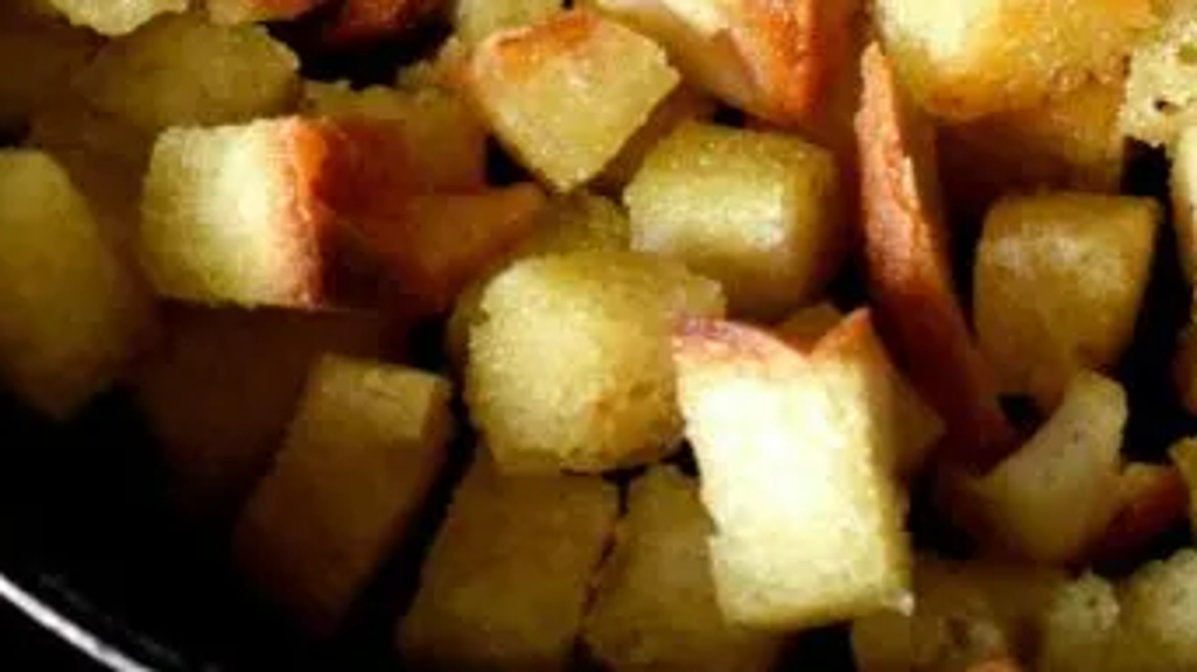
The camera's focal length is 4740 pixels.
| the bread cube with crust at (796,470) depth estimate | 0.45 m |
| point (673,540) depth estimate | 0.47 m |
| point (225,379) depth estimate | 0.48 m |
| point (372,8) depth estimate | 0.50 m |
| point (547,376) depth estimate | 0.47 m |
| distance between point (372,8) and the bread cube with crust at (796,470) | 0.08 m |
